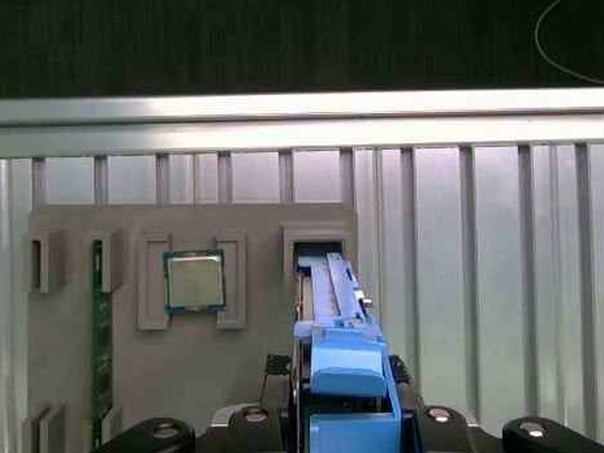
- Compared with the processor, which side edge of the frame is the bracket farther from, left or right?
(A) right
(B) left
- (B) left
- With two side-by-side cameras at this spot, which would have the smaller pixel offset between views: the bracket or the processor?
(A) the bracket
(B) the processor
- (B) the processor
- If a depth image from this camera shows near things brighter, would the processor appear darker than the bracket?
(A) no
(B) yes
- (B) yes
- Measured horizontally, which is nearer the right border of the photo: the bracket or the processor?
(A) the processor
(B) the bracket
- (B) the bracket
